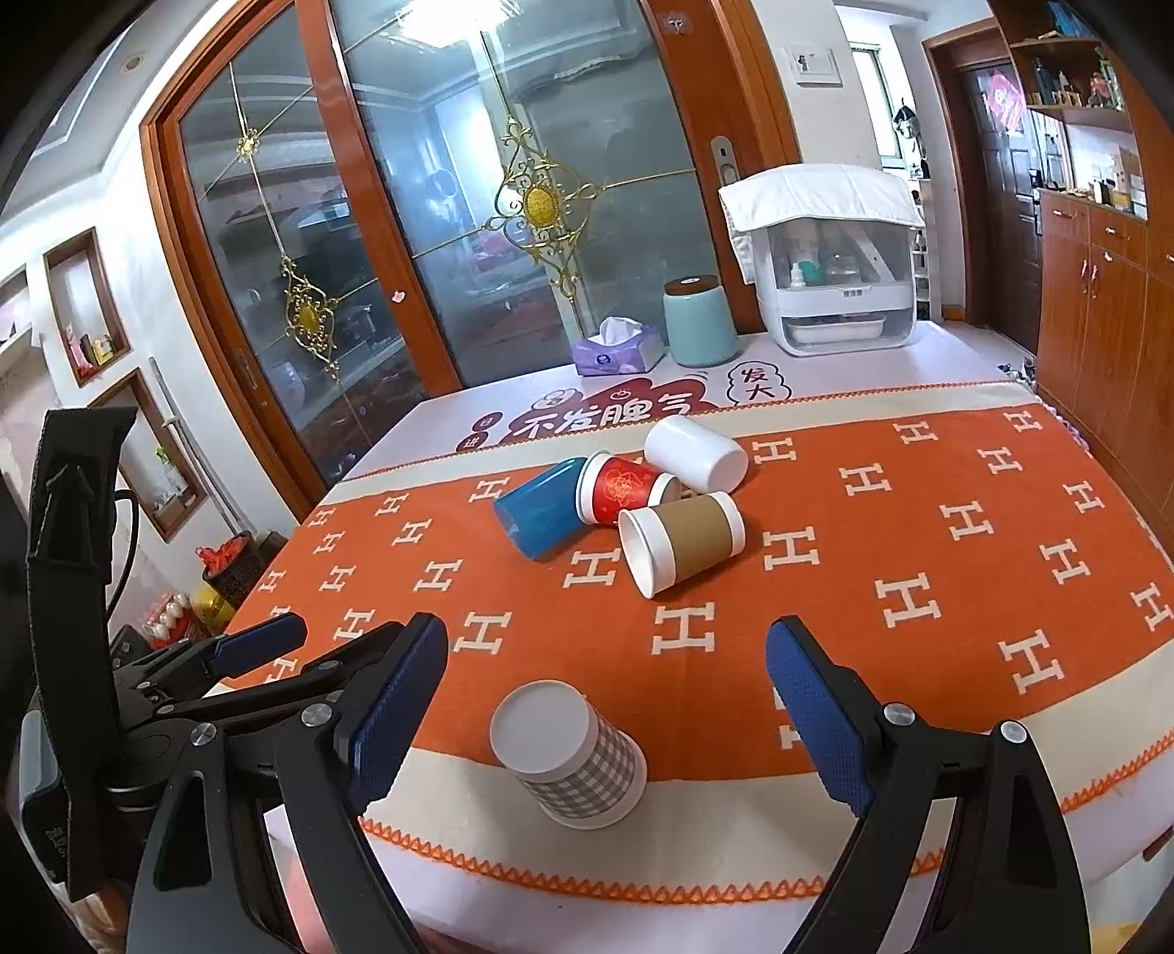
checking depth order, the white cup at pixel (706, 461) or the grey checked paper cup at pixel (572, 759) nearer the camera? the grey checked paper cup
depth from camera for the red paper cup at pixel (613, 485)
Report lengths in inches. ~16 in
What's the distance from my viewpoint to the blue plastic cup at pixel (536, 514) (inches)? ~16 in
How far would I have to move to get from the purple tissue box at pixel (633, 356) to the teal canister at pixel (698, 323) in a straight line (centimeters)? ~13 cm
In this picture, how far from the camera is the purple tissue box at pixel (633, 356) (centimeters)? ~73 cm
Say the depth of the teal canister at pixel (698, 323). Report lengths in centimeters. ~66 cm
